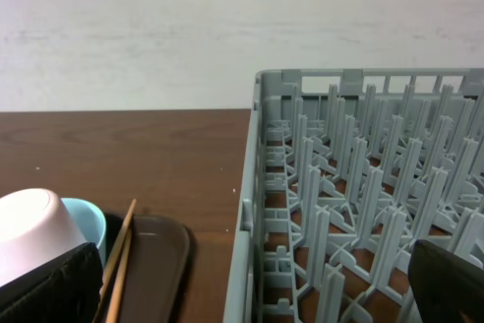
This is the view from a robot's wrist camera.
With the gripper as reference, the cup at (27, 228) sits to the left.
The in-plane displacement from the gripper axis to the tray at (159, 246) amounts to 0.090 meters to the left and 0.148 meters down.
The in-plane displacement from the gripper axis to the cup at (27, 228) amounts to 0.160 meters to the left and 0.073 meters down.
